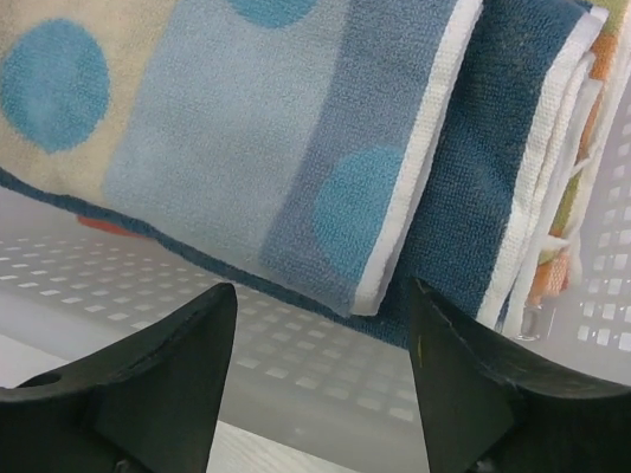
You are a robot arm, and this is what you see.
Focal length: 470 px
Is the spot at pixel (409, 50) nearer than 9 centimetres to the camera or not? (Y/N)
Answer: N
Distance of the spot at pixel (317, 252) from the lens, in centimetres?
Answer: 13.7 centimetres
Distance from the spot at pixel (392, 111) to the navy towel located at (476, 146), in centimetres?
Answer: 2.8 centimetres
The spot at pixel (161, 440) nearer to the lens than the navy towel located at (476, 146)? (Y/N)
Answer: Y
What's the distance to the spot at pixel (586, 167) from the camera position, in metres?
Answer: 0.163 metres
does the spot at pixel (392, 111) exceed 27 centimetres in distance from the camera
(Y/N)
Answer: N
